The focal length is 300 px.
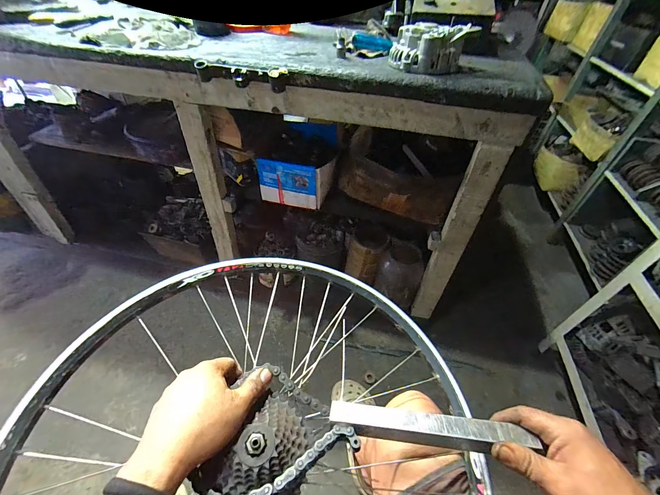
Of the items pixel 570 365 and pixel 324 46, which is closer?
pixel 324 46

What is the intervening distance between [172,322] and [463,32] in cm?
120.5

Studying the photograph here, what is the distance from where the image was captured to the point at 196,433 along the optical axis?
11.04 inches

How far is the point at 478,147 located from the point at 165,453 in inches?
28.88

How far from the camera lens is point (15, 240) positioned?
1325 mm

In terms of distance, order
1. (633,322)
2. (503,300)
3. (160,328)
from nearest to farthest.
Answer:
(633,322) → (160,328) → (503,300)

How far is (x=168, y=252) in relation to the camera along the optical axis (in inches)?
45.98

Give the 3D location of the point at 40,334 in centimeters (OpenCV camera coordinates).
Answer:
(-101.7, 30.8, 104.5)

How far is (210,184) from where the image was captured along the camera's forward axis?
869 mm

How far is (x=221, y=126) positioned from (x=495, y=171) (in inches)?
27.70

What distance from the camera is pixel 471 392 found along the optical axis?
101.5 centimetres

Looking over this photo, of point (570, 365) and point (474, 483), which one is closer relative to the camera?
point (474, 483)

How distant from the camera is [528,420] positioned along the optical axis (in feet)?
1.059

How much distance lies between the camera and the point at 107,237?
1.271 m

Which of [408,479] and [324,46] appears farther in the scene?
[324,46]

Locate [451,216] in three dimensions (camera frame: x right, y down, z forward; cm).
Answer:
(31.9, -8.2, 77.9)

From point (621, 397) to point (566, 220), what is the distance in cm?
97.8

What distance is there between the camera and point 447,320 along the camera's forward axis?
43.07 inches

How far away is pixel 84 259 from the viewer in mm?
1254

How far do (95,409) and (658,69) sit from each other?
7.297 feet

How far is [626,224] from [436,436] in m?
1.395

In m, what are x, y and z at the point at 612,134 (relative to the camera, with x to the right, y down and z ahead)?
(1.162, -0.465, 1.223)

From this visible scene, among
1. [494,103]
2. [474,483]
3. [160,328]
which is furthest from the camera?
[160,328]
